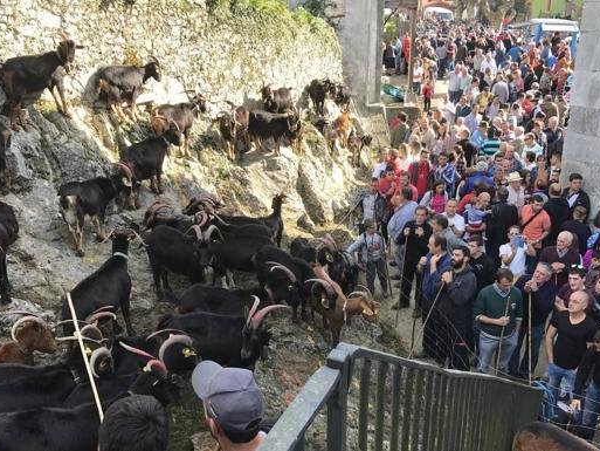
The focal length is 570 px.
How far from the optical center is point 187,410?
576 centimetres

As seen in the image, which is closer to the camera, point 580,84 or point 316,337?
point 316,337

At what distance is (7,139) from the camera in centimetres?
818

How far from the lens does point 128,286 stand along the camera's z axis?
22.7 feet

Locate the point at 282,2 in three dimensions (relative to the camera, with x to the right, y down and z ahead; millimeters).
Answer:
(-552, -6976, 17871)

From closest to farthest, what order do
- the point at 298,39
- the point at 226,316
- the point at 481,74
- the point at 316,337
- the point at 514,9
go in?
the point at 226,316, the point at 316,337, the point at 298,39, the point at 481,74, the point at 514,9

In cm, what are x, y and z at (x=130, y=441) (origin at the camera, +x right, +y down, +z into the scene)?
(-73, 92, 244)

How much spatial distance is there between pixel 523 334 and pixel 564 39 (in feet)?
70.4

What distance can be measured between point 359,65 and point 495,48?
6.77 m

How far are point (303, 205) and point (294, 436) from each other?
12.8 metres

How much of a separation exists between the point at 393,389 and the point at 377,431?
209mm

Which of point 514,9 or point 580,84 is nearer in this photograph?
point 580,84

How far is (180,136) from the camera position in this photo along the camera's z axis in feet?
37.5

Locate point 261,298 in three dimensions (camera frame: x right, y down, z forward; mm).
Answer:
(-505, 948, 7438)

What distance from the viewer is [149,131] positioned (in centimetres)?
1149

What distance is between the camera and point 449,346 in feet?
23.9

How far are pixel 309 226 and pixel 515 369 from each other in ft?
21.8

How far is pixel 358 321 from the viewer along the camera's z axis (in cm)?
855

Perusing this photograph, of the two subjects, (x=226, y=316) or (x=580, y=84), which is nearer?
(x=226, y=316)

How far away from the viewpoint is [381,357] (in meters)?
2.36

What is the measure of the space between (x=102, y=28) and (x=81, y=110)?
1827mm

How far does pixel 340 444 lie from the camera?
2028mm

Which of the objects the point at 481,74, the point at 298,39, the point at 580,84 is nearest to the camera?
the point at 580,84
